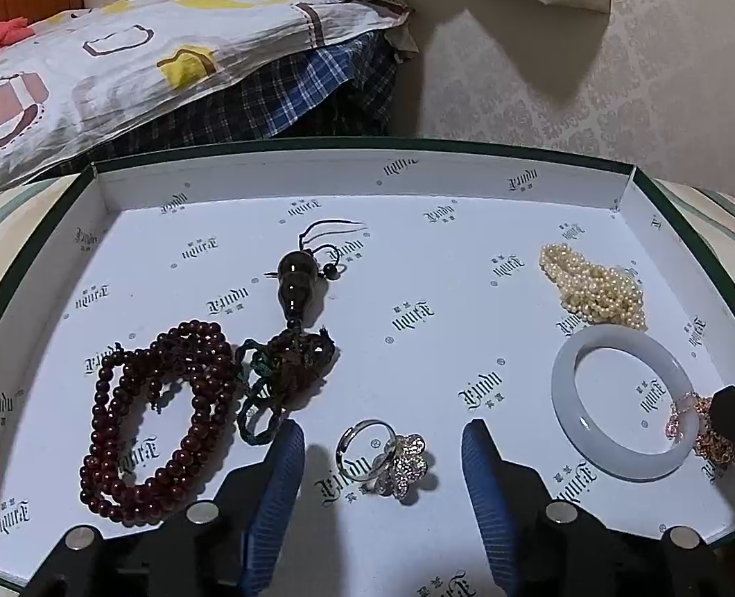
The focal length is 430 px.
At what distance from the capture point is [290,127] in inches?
25.48

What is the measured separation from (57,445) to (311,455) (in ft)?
0.321

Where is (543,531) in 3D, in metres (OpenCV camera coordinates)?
(0.034, 0.044, 0.068)

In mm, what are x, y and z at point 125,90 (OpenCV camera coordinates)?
(-316, -275, 443)

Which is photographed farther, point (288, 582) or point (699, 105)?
point (699, 105)

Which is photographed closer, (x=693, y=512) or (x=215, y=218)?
(x=693, y=512)

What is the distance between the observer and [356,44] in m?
0.623

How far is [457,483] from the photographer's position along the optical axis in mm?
123

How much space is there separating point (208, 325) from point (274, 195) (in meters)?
0.104

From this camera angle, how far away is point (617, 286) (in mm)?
166

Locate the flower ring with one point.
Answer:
(395,457)

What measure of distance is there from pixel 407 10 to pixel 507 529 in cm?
86.1

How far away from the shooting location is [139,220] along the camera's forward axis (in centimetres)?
21.3

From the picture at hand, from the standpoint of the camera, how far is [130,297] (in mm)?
173

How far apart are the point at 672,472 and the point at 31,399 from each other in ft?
0.841

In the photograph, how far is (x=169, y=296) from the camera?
0.174 m

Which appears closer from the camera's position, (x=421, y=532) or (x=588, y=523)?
(x=588, y=523)

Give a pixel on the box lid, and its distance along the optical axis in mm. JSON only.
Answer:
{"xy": [357, 170], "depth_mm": 221}

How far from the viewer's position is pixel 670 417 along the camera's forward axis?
13.7 centimetres
